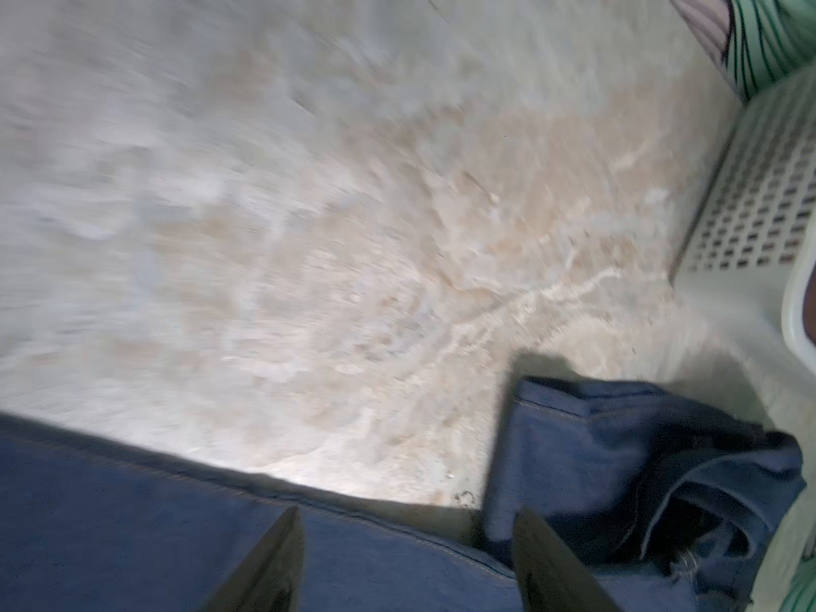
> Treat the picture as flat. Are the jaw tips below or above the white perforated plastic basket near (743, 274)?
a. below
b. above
a
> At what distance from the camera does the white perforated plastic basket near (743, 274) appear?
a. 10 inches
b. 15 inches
a
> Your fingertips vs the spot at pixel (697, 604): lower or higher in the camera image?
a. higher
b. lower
a
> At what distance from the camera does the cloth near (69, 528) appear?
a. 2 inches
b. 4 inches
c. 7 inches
c
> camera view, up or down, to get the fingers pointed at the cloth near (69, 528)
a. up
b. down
b
